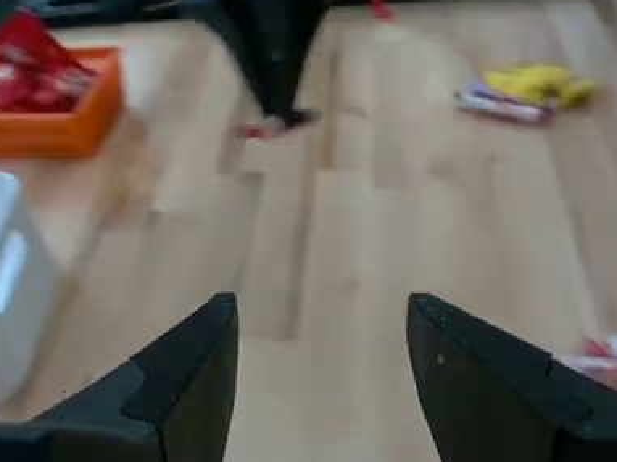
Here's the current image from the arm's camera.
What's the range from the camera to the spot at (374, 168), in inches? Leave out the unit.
16.6
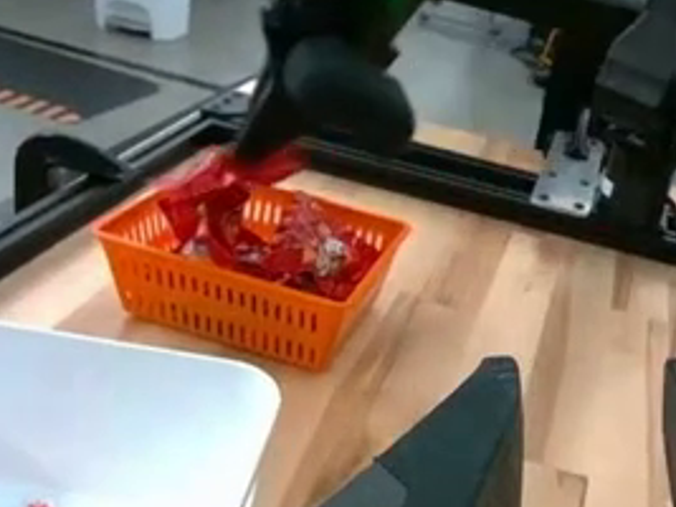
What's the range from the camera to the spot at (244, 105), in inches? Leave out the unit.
30.5
